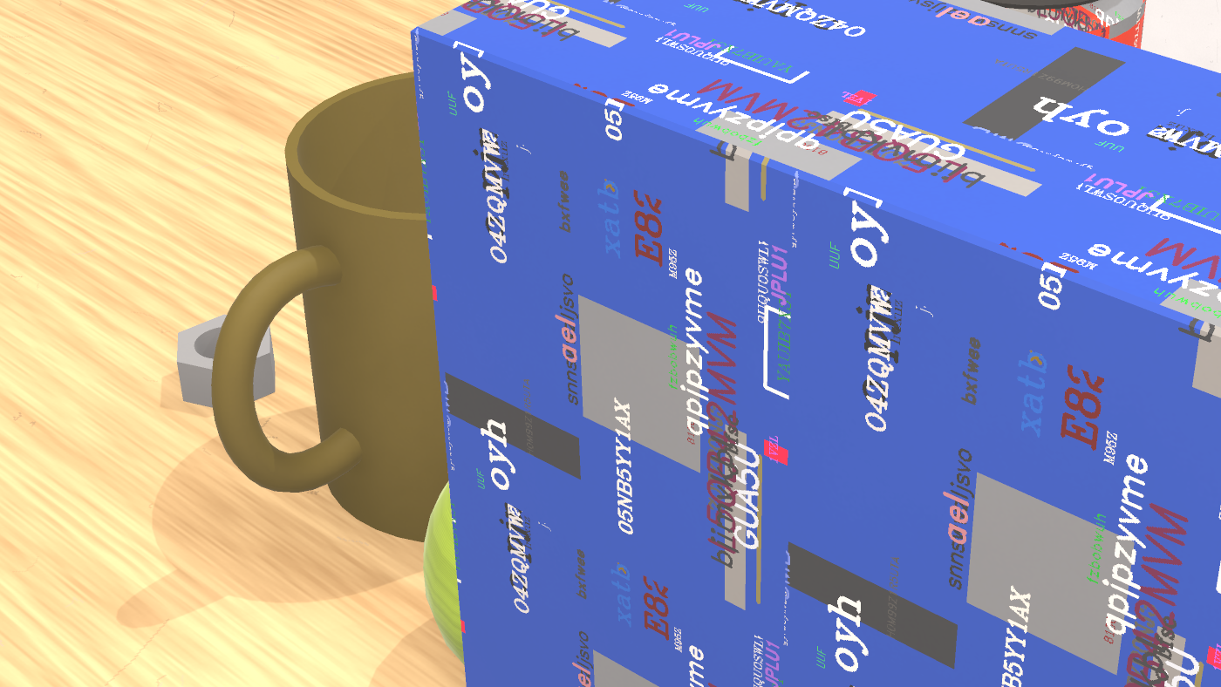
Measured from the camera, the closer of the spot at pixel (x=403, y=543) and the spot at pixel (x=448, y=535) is the spot at pixel (x=448, y=535).
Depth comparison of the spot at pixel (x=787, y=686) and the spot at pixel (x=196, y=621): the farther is the spot at pixel (x=196, y=621).
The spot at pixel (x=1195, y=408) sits 27.1cm from the camera.
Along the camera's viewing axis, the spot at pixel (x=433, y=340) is 52.7cm out.
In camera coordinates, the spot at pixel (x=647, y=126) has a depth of 31.4cm.
